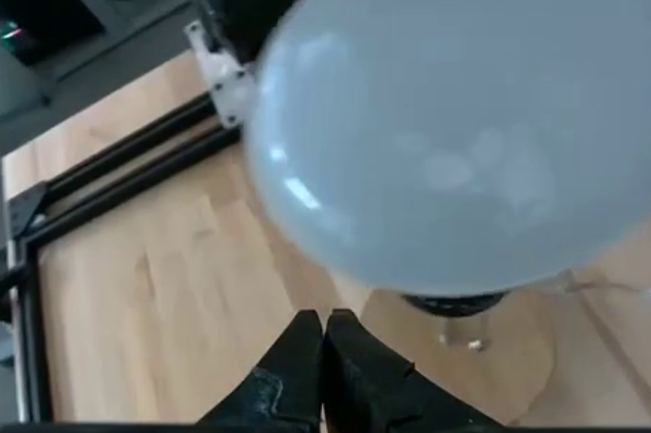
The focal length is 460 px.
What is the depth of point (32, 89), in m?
2.19
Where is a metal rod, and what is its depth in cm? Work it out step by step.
Position in the image: (197, 111)
Opposite edges: (47, 194), (211, 102)
Size in pixels = √((211 − 47)² + (194 − 102)²) = 188 px
True size ≈ 23.9 cm
Depth = focal length × true size / size in pixels = 460 × 23.9 / 188 = 58.5 cm
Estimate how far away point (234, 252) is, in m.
0.48
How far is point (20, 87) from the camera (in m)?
2.23
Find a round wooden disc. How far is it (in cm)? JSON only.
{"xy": [497, 378], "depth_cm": 35.6}
